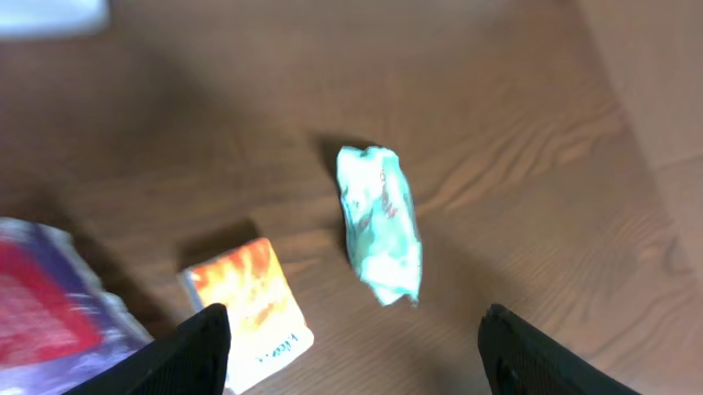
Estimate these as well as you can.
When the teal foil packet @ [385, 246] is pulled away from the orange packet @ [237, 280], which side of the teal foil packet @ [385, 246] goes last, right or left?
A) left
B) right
A
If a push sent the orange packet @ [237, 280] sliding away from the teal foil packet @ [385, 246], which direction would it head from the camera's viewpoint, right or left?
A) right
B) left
B
